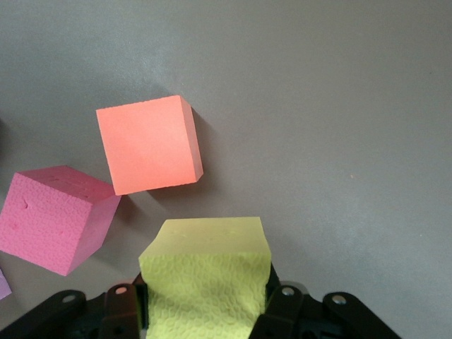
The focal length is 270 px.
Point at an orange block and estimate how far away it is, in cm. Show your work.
Location: (150, 140)
Edge pixels: (142, 102), (158, 187)
Size in pixels = √((158 − 142)² + (187 − 102)²) = 86 px
Actual size ≈ 6.0 cm
Depth = focal length × actual size / size in pixels = 270 × 6.0 / 86 = 18.8 cm
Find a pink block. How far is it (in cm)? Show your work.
Location: (58, 211)
Edge pixels: (6, 197), (104, 237)
Size in pixels = √((104 − 6)² + (237 − 197)²) = 106 px
Actual size ≈ 8.0 cm
Depth = focal length × actual size / size in pixels = 270 × 8.0 / 106 = 20.4 cm
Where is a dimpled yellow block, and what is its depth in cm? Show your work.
Location: (205, 268)
Edge pixels: (144, 281), (268, 277)
Size in pixels = √((268 − 144)² + (281 − 277)²) = 124 px
Actual size ≈ 5.7 cm
Depth = focal length × actual size / size in pixels = 270 × 5.7 / 124 = 12.4 cm
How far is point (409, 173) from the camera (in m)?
0.252
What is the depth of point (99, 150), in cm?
25.1
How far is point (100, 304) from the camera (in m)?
0.113
